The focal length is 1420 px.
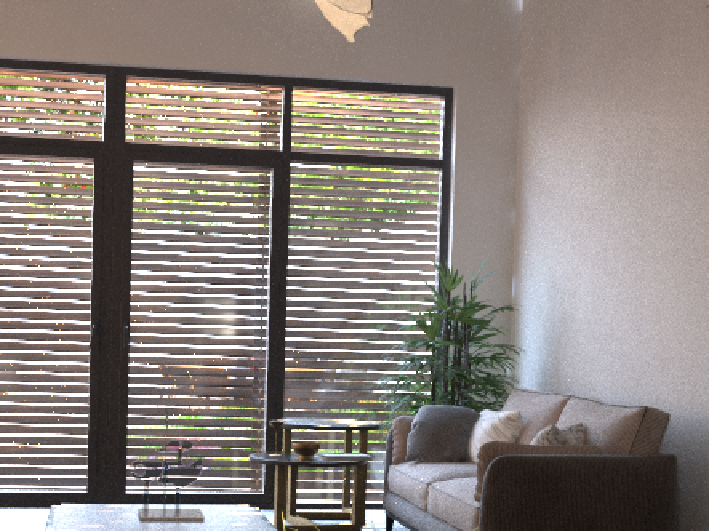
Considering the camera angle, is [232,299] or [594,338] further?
[232,299]

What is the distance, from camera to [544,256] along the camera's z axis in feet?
29.9

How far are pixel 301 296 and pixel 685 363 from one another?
3.48 metres

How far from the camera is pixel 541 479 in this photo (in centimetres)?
627

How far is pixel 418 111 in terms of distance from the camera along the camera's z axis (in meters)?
9.90

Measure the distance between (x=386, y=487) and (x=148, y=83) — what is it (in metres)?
3.19

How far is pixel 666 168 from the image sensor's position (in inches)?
285

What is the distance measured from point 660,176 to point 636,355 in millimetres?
949

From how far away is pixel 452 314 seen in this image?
898 cm

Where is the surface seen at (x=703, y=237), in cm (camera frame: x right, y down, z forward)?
(165, -13, 674)

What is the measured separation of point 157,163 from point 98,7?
3.49ft

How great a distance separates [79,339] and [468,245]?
2699 mm

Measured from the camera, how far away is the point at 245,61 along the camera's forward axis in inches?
375

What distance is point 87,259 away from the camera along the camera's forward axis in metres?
9.45

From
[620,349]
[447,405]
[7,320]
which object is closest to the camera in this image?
[620,349]

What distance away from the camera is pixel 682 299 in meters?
6.93

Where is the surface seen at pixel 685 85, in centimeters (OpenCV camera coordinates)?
(162, -88, 705)

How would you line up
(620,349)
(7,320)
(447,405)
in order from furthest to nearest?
(7,320) > (447,405) > (620,349)

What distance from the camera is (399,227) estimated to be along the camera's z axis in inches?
388

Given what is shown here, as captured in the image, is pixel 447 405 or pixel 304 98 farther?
pixel 304 98

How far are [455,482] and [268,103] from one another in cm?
355

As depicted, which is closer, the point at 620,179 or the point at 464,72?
the point at 620,179

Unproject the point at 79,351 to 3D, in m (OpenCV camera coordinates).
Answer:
(-1.83, 0.57, 9.42)
